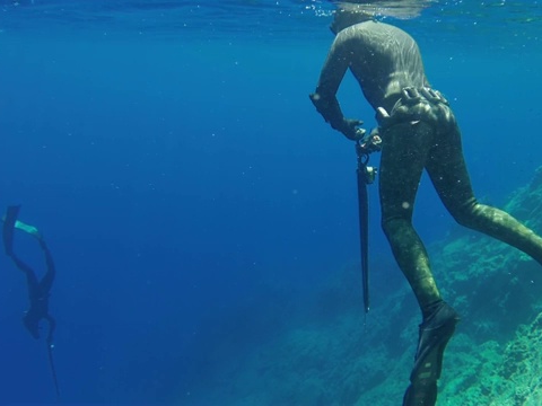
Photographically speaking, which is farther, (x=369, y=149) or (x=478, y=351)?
(x=478, y=351)

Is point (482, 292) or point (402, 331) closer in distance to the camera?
point (482, 292)

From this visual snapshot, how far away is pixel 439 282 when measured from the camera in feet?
51.4

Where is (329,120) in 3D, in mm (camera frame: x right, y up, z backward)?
(580, 818, -4423)

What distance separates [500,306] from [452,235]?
12.8m

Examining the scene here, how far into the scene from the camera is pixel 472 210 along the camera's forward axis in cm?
387

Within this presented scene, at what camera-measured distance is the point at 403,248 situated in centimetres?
319

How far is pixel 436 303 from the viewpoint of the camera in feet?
9.56

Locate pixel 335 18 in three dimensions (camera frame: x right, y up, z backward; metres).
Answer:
(0.83, 2.34, -5.69)

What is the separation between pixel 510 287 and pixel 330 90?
9.65 m

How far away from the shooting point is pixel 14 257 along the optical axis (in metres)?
15.3

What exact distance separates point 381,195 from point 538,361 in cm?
657

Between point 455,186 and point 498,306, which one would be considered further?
point 498,306

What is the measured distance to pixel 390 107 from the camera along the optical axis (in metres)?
4.01

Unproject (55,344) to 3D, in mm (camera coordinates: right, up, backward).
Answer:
(-20158, -13341, -43526)

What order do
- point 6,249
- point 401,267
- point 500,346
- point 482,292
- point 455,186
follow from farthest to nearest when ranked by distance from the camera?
point 6,249 > point 482,292 > point 500,346 > point 455,186 > point 401,267

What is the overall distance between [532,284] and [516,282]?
16.8 inches

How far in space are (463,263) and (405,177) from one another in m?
15.1

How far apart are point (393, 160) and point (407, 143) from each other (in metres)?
0.17

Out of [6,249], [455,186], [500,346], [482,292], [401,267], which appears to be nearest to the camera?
[401,267]

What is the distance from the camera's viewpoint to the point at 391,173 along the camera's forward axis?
340 centimetres

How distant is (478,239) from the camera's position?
62.3ft

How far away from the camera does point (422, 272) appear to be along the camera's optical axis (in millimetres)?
3075
